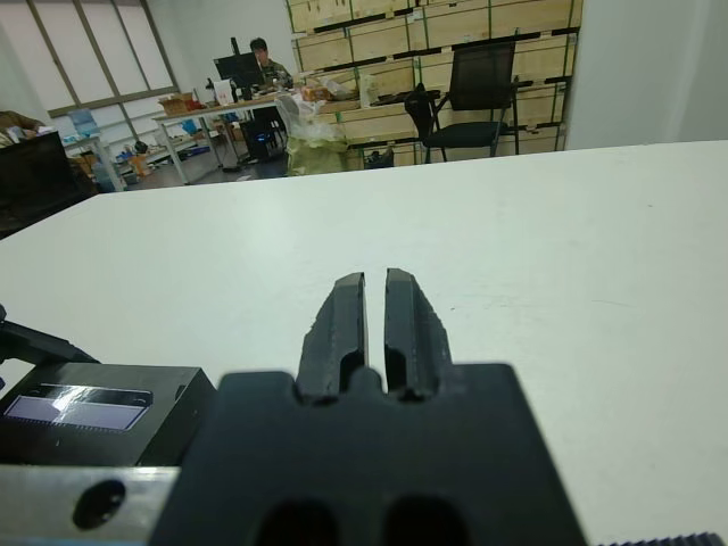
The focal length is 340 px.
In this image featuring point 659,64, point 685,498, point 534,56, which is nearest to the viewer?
point 685,498

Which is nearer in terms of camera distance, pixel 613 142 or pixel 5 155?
pixel 5 155

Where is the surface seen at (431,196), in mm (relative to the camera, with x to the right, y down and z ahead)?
(77, -133, 467)

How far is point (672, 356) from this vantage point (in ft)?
0.653

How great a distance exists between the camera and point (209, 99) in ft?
11.875

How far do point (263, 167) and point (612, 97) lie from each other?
3.202 meters

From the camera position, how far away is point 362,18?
99.73 inches

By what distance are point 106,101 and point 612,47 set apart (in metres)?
5.329

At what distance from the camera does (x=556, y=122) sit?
235.9 centimetres

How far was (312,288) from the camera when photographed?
31.4 cm

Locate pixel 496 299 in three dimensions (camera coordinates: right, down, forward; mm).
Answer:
(95, 6, 266)

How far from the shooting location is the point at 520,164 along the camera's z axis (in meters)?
0.522

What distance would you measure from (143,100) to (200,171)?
1.736 m

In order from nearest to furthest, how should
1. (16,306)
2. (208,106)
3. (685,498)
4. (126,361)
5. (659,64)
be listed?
(685,498) < (126,361) < (16,306) < (659,64) < (208,106)

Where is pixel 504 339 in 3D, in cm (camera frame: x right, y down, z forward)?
(8.8, 3.2, 23.0)

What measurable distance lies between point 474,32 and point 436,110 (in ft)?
2.004

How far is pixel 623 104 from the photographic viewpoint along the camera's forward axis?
2.099m

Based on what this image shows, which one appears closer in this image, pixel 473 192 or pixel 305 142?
pixel 473 192

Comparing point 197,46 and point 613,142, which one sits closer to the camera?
point 613,142

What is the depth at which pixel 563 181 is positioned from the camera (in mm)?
440

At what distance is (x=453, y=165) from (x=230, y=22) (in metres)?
4.934

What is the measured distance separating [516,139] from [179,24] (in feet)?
15.322

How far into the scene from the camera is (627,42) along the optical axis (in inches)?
75.87
